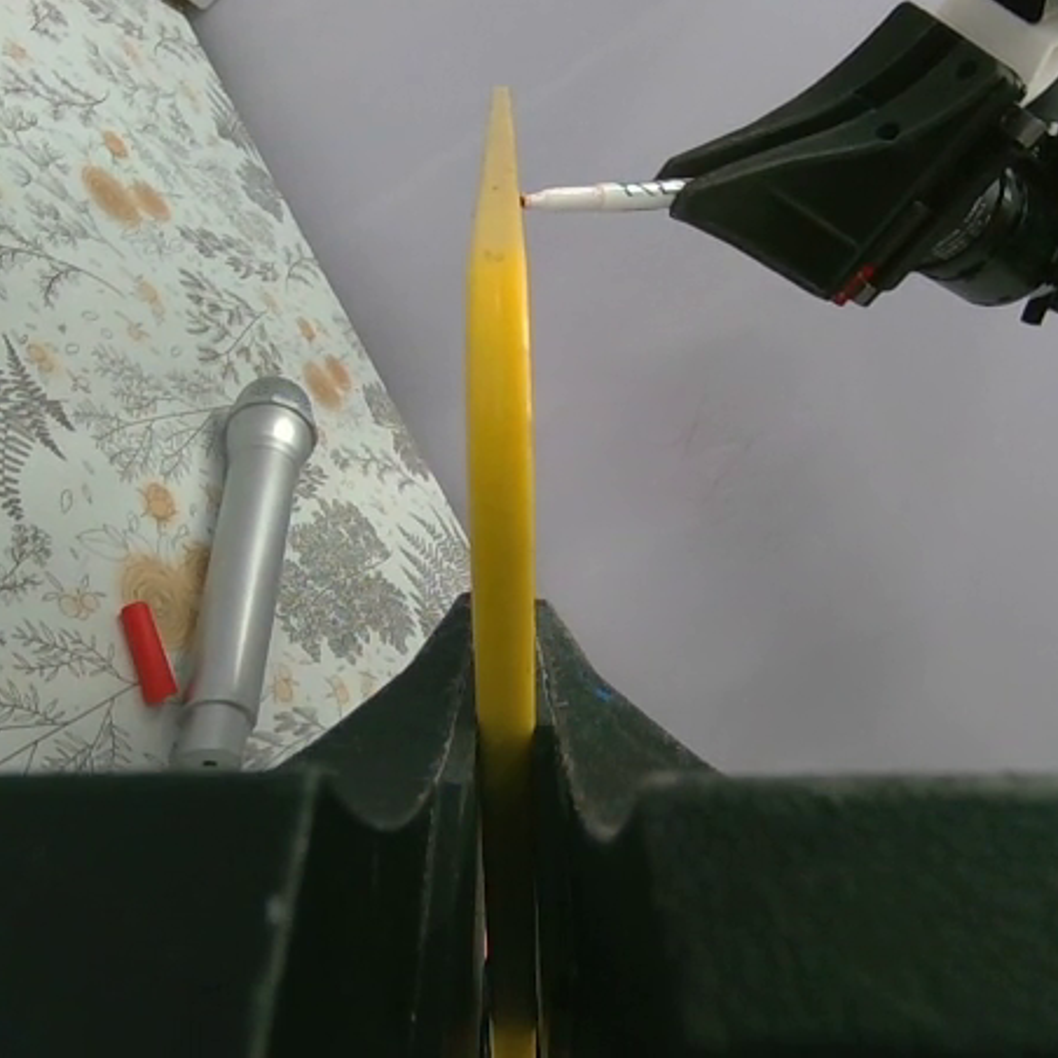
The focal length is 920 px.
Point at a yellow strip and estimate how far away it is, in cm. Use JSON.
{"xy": [502, 518], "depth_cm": 8.9}
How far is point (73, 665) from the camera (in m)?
0.338
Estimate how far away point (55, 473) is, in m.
0.379
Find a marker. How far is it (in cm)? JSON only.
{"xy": [591, 197], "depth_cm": 32.0}
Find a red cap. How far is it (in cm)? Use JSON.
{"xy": [153, 670], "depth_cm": 36.4}
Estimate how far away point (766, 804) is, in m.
0.034
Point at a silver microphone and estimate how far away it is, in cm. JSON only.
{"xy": [268, 427], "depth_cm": 47.9}
